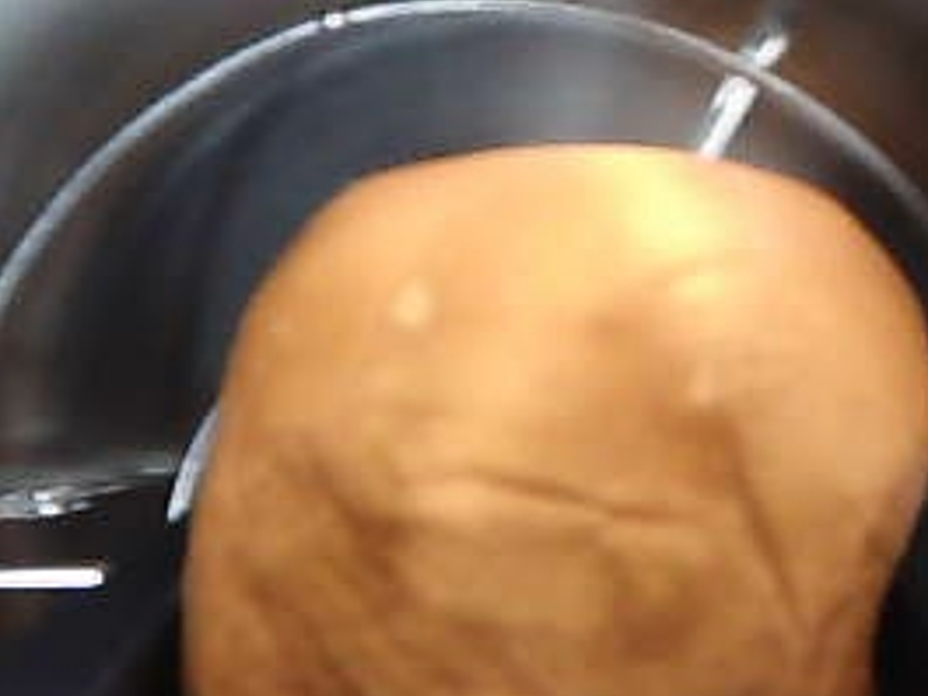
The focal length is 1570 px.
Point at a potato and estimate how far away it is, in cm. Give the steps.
Location: (555, 624)
Endpoints: (183, 575), (891, 575)
Size in pixels = 891 - 183 = 708 px
True size ~ 4.3 cm
Depth = focal length * true size / size in pixels = 1570 * 4.3 / 708 = 9.5 cm
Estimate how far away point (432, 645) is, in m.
0.088
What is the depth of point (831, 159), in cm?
14.4
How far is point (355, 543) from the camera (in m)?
0.089
